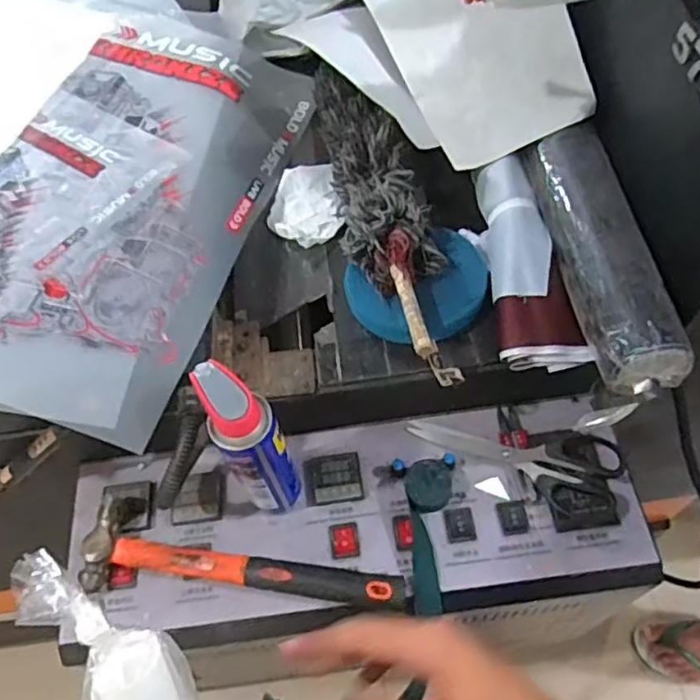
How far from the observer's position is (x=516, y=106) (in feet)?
2.253

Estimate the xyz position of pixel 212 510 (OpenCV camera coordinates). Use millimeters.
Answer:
(-134, 157, 627)

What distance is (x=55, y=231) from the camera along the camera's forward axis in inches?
24.34

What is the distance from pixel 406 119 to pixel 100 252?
35.3 cm

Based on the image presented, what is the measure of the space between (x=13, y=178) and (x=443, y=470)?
0.523 m

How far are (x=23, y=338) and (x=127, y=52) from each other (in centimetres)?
43.3

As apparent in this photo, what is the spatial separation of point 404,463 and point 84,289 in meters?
0.344

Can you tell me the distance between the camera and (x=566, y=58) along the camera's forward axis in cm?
68.4

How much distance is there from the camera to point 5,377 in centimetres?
53.1

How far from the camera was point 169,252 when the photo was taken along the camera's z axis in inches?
24.43

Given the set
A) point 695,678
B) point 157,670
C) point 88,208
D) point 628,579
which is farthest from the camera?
point 695,678

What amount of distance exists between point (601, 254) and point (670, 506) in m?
0.862

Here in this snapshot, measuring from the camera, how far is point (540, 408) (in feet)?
2.179

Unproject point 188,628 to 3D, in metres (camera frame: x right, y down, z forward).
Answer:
(-0.147, 0.253, 0.586)

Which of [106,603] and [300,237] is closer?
[106,603]

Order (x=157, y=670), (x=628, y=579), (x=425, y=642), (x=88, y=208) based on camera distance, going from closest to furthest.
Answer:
(x=157, y=670) < (x=425, y=642) < (x=628, y=579) < (x=88, y=208)

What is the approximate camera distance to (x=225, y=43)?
821 millimetres

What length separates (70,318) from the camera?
0.567 m

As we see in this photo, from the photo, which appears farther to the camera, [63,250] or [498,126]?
[498,126]

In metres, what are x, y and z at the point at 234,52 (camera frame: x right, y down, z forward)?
(-0.149, -0.383, 0.817)

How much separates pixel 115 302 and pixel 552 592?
1.567 ft

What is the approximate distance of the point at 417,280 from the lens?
0.612 m

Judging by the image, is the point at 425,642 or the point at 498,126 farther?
the point at 498,126
